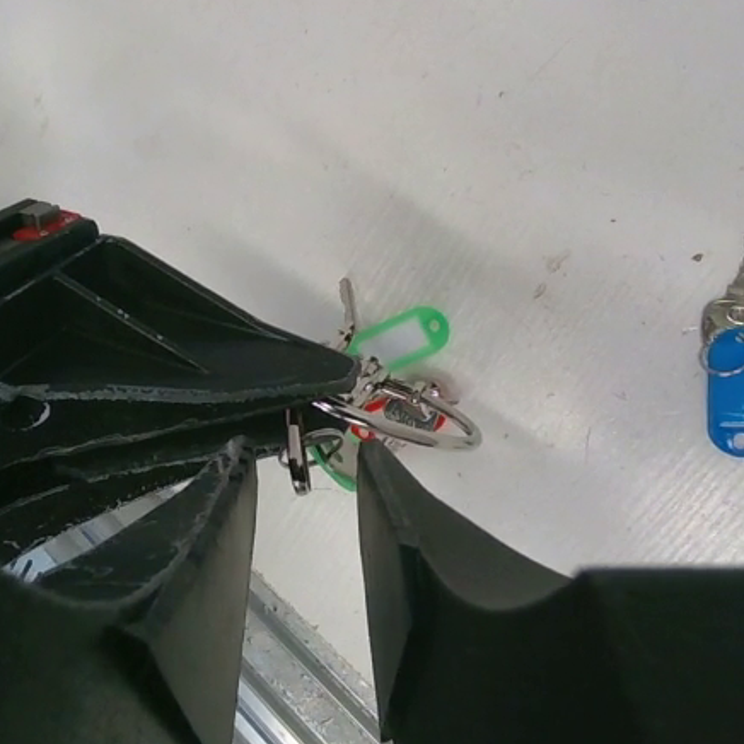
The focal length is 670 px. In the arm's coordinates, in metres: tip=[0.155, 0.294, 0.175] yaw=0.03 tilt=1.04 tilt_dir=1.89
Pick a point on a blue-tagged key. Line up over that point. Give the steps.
Blue-tagged key: at (738, 319)
Where the gripper would land: (463, 447)
Offset right in the picture ≈ 0.107 m
Offset up in the picture ≈ 0.050 m
Picture right, in the arm's axes = (cos(yaw), sin(yaw)) = (cos(0.03), sin(0.03)) = (1.000, 0.030)
Picture up, in the arm's axes = (-sin(yaw), cos(yaw)) = (-0.030, 1.000)
Move = offset right × picture right + offset up × picture up = 0.107 × (1.000, 0.030) + 0.050 × (-0.030, 1.000) = (0.105, 0.053) m
Goal = tip + move = (0.155, 0.294) + (0.105, 0.053) = (0.260, 0.347) m
Length of the move = √(0.105² + 0.053²) = 0.118 m
Lined up to begin with (within 0.02 m)? 0.118 ≥ 0.02, so no
